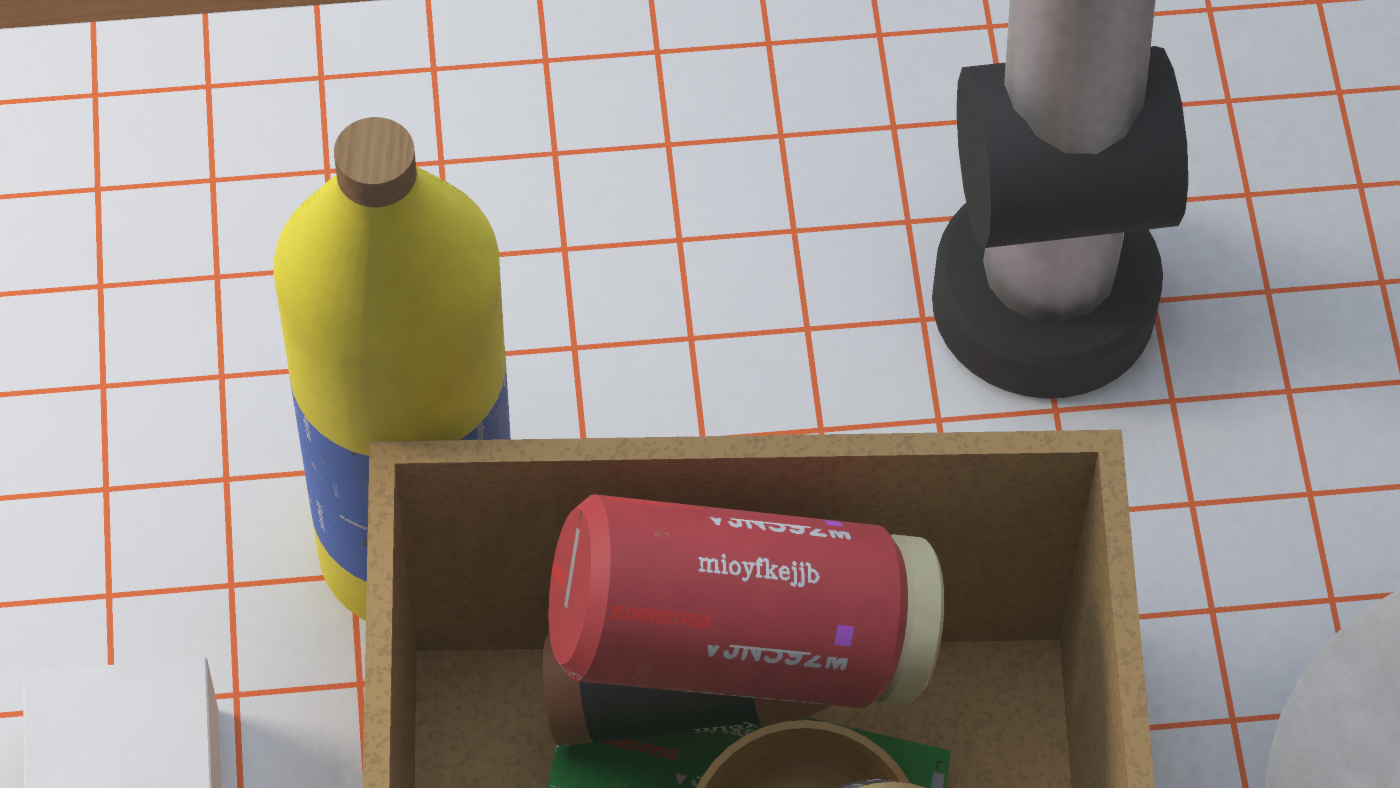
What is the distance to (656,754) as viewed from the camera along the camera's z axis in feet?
5.261

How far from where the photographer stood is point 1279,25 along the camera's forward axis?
72.57 inches

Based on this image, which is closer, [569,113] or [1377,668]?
[1377,668]

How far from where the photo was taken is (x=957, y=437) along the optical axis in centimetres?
153.1

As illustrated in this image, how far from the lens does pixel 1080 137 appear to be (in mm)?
1603

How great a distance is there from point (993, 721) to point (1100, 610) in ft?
0.454

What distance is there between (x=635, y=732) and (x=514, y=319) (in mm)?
258

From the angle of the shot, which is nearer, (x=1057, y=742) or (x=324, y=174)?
(x=1057, y=742)

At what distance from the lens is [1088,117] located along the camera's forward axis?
5.230 ft

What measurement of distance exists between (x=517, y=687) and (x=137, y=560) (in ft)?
0.591

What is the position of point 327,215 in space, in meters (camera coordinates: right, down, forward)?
(-0.141, -0.068, 1.454)

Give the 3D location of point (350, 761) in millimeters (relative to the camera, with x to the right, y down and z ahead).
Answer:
(-150, 157, 1643)

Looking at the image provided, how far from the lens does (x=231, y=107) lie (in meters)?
1.812

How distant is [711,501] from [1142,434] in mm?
261

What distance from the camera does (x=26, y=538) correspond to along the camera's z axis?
1.695 m

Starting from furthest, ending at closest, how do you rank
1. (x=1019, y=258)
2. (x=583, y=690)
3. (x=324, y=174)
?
(x=324, y=174) > (x=1019, y=258) > (x=583, y=690)

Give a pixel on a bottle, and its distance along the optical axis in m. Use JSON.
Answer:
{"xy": [385, 329], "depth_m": 1.466}

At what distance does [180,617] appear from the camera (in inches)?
66.00
